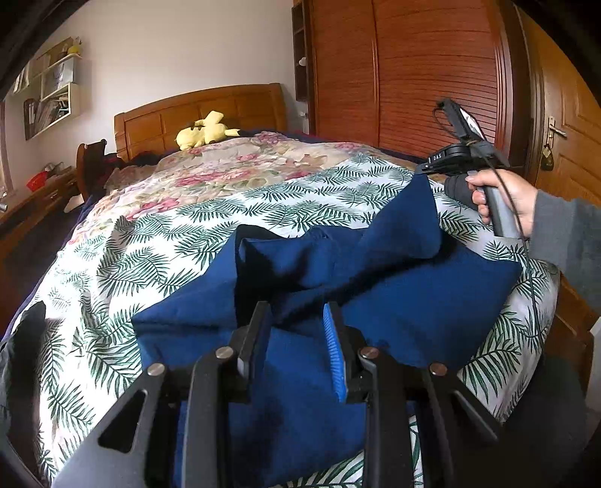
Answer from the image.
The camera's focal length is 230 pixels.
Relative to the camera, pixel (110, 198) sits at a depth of 83.0 centimetres.
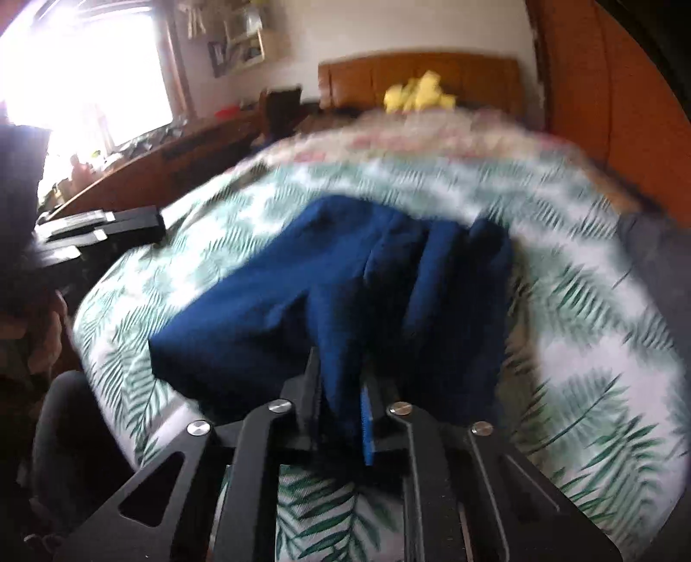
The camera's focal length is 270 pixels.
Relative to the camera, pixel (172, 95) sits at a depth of 133.4 centimetres.
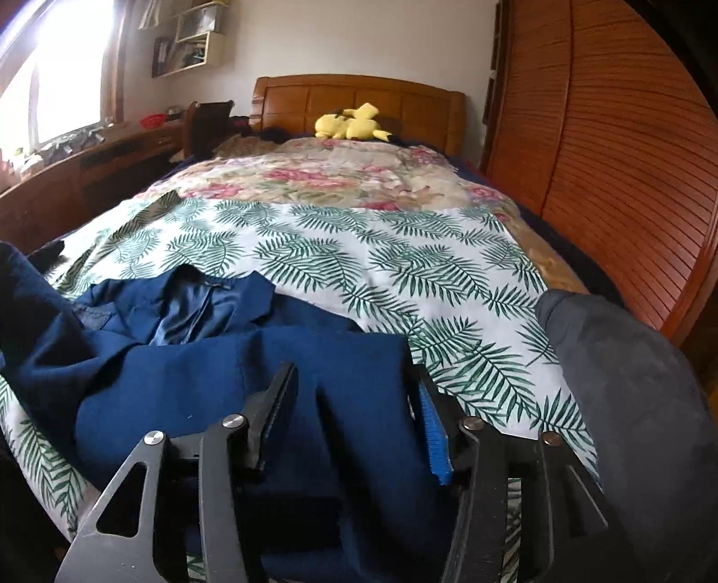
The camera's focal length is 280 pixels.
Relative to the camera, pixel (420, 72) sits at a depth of 139.5 centimetres.
